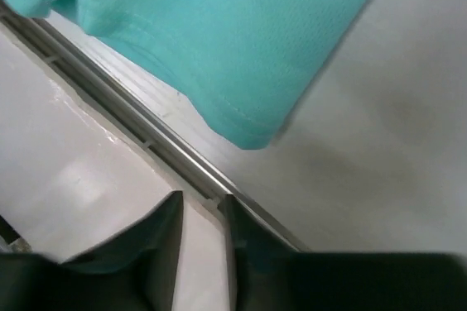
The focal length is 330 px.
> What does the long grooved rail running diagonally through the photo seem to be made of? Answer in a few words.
Metal, probably aluminium
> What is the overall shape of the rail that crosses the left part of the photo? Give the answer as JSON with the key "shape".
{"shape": "long and straight"}
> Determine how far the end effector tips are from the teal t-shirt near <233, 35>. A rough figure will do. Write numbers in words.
seven centimetres
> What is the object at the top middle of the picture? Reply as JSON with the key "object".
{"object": "teal cloth"}
